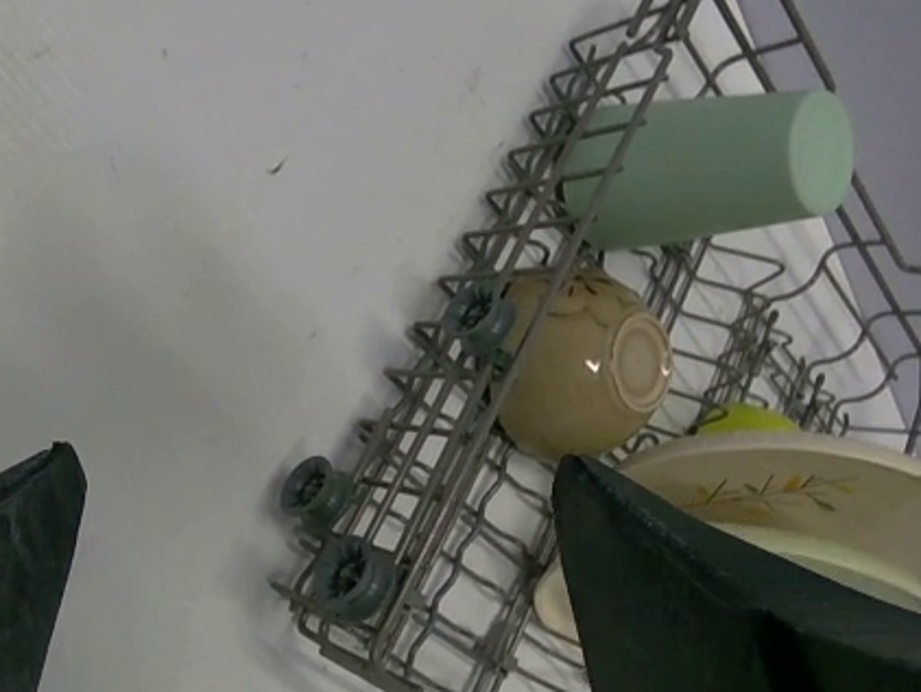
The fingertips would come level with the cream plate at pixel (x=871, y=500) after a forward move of 14 centimetres.
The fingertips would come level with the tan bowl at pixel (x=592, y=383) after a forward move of 19 centimetres.
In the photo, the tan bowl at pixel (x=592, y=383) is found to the right of the gripper.
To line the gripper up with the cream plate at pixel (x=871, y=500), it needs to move 27 centimetres to the right.
